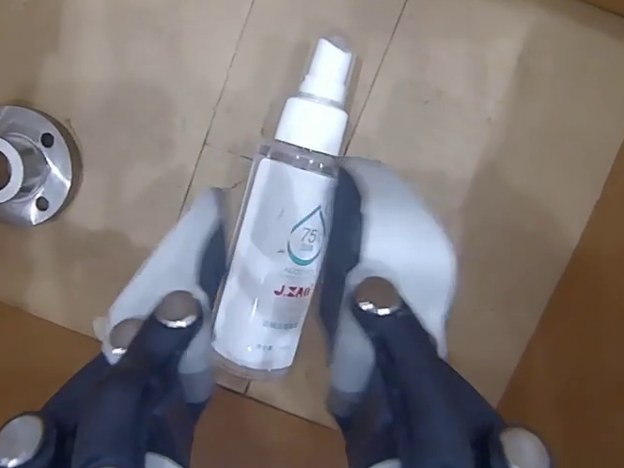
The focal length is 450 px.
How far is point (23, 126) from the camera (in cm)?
20.5
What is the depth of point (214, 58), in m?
0.203
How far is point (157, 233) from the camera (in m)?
0.216
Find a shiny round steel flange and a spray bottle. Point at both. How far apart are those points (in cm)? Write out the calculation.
Shiny round steel flange: at (18, 158), depth: about 19.2 cm
Spray bottle: at (281, 234), depth: about 16.3 cm
Difference in the image plane: about 11.7 cm
Depth difference = 19.2 - 16.3 = 2.9 cm
Straight-line distance = sqrt(difference in the image plane^2 + depth difference^2) = sqrt(11.7^2 + 2.9^2) = 12.1 cm
